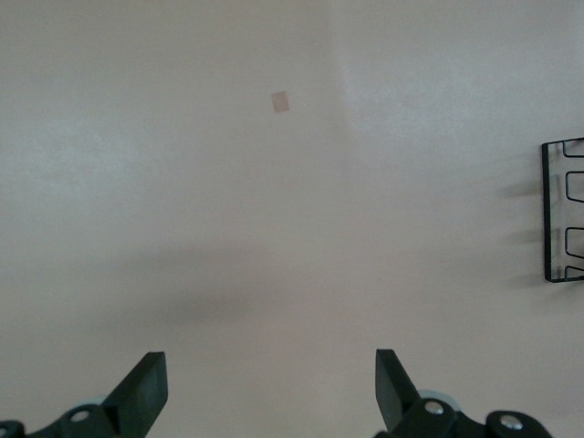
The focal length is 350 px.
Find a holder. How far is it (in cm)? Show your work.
Location: (547, 210)
Opposite edges: (562, 140), (562, 281)
Span in pixels = 281 - 140 = 141 px
Physical span ≈ 22.8 cm
Depth = focal length * physical span / span in pixels = 350 * 22.8 / 141 = 56.6 cm
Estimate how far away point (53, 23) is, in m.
0.54
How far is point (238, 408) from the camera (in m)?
0.62
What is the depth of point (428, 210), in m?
0.57
